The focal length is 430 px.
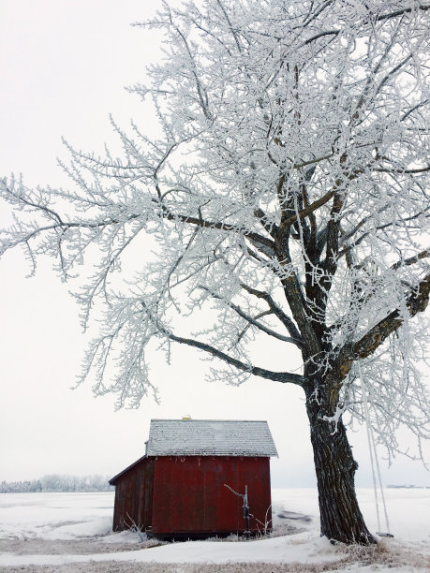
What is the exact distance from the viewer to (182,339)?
841 cm

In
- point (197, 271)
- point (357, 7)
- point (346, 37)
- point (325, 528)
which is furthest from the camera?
point (197, 271)

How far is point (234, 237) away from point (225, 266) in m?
1.58

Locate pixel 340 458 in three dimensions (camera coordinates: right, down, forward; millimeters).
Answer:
(2097, 2872, 7164)

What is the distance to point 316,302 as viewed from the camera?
841 cm

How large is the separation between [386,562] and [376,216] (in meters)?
4.87

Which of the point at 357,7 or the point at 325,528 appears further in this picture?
the point at 325,528

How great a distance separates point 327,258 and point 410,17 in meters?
4.60

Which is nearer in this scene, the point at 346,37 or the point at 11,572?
the point at 346,37

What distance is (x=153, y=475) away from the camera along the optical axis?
1650cm

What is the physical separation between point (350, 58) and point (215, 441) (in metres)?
15.2

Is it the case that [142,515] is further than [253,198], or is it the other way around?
[142,515]

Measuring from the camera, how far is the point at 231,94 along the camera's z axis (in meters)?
6.93

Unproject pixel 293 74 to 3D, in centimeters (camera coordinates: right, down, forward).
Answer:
(108, -292, 590)

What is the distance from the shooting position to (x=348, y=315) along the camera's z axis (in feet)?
21.4

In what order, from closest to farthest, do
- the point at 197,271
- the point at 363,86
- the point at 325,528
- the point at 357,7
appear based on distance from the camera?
the point at 357,7 < the point at 363,86 < the point at 325,528 < the point at 197,271

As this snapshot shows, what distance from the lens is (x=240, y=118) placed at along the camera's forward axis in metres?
6.12

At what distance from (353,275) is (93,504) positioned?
145 ft

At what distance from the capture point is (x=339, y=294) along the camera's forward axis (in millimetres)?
8305

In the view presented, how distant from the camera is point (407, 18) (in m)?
4.55

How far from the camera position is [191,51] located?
287 inches

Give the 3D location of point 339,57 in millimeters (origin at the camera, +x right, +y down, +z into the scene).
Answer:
(1496, -2750, 5148)

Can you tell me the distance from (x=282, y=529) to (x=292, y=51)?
1728cm
